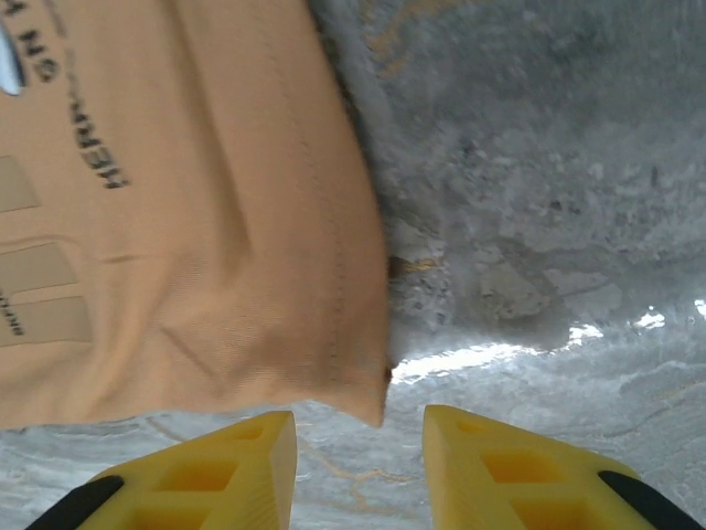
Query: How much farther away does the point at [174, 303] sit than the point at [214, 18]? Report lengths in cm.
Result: 3.8 cm
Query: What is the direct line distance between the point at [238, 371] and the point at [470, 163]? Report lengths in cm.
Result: 8.5 cm
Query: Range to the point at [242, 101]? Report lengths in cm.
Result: 10.6 cm
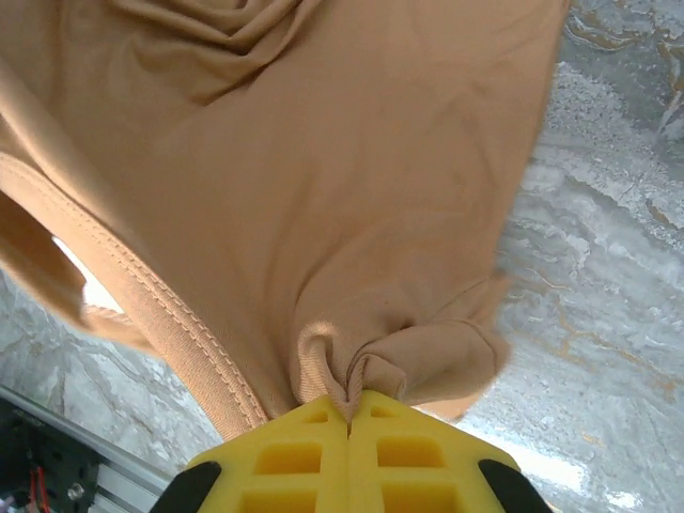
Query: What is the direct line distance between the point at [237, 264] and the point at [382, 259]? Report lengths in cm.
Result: 7.6 cm
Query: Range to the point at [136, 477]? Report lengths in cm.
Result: 36.6 cm
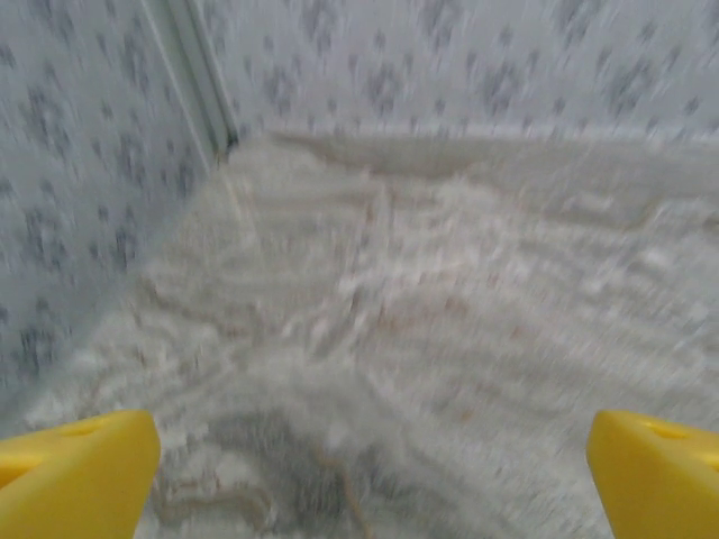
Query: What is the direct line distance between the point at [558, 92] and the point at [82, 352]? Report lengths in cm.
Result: 44.9 cm
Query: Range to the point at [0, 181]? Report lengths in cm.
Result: 29.0 cm
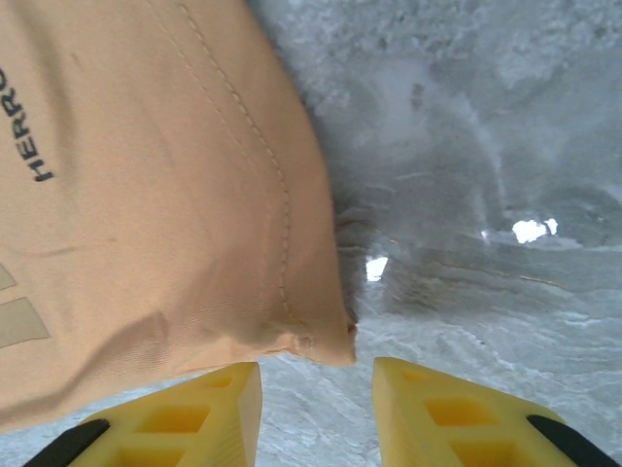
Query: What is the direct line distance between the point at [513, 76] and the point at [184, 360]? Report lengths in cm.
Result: 12.0 cm
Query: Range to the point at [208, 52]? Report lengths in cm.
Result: 8.4 cm
